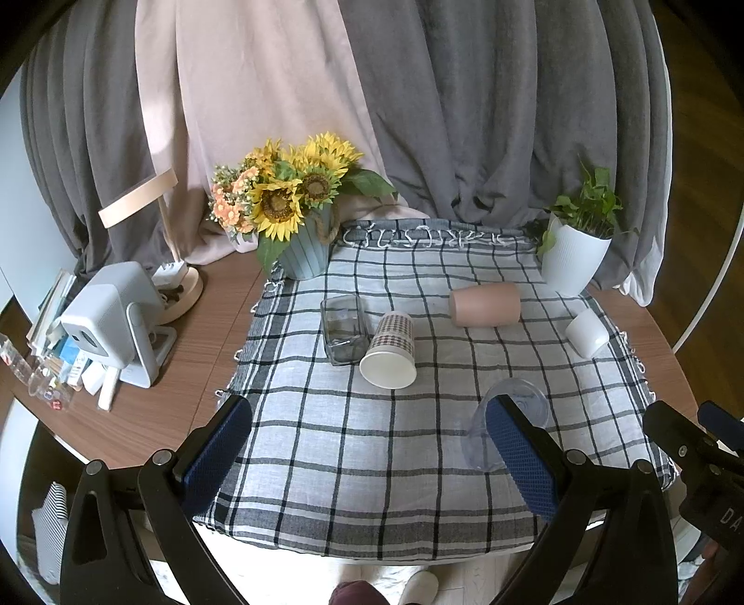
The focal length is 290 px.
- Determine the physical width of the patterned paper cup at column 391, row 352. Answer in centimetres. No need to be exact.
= 6
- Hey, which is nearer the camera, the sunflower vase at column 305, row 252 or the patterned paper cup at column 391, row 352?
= patterned paper cup
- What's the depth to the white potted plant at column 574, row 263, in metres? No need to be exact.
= 0.44
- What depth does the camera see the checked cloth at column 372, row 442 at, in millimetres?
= 328
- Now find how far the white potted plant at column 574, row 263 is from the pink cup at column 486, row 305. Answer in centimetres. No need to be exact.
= 23
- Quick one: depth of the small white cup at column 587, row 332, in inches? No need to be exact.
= 14
